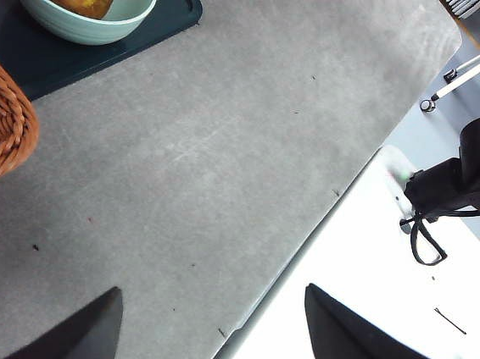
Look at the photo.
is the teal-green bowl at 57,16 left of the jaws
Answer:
yes
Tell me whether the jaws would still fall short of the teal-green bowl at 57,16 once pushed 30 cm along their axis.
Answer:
no
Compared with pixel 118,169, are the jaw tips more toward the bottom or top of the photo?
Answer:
bottom
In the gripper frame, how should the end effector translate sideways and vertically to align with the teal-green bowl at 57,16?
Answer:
12.1 cm to the left and 10.2 cm up
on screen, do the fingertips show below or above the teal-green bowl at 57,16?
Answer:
below
